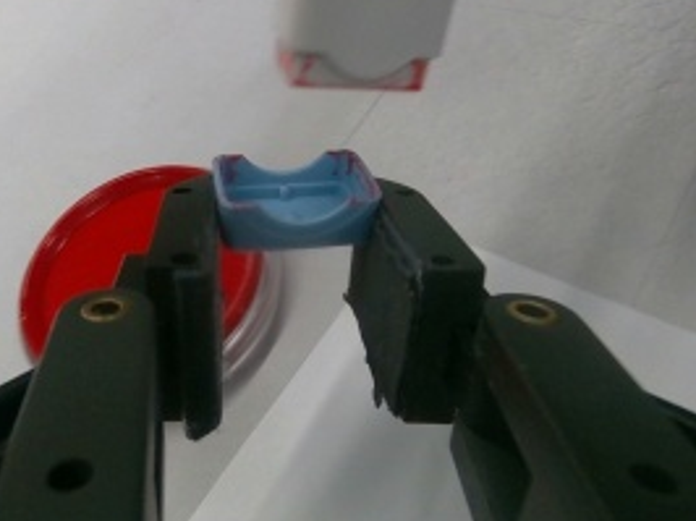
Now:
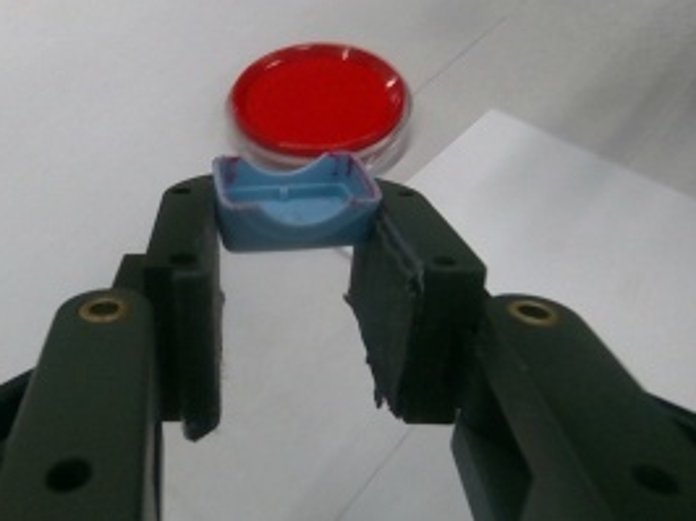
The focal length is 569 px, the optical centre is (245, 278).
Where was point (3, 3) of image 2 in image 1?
out of view
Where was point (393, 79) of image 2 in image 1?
hidden
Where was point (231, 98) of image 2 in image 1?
[19, 297]
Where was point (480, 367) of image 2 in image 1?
on the gripper
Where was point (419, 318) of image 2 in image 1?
on the gripper
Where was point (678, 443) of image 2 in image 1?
on the gripper
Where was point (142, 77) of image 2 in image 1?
out of view
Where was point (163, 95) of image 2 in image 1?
out of view
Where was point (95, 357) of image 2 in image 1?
on the gripper
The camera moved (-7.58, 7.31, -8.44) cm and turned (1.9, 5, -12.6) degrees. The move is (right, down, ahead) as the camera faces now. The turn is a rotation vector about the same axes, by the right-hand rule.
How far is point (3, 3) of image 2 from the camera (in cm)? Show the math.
In image 1: out of view, so can't triangulate
Depth by eye ≈ 34.7 cm
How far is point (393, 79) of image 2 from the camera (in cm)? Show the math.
In image 1: hidden, so can't triangulate
Depth by eye ≈ 24.5 cm
